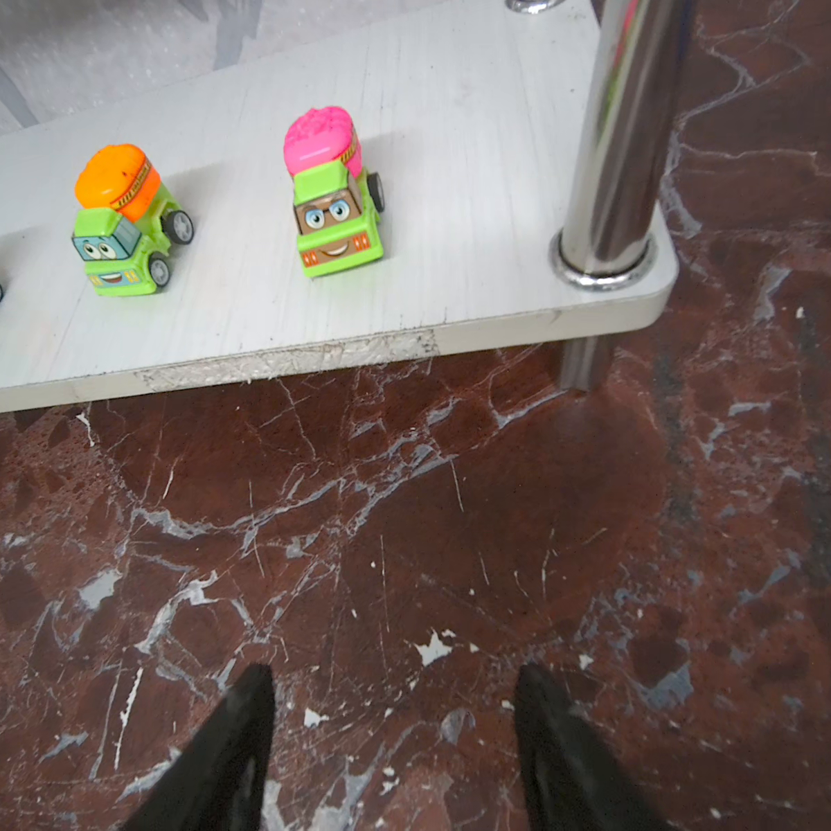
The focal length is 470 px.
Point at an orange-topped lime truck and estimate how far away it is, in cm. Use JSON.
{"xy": [135, 220], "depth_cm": 18.4}
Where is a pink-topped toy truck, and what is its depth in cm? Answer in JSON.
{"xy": [338, 192], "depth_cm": 15.1}
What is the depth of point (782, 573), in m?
0.156
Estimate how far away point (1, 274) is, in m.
0.234
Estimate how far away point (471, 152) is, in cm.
18.7
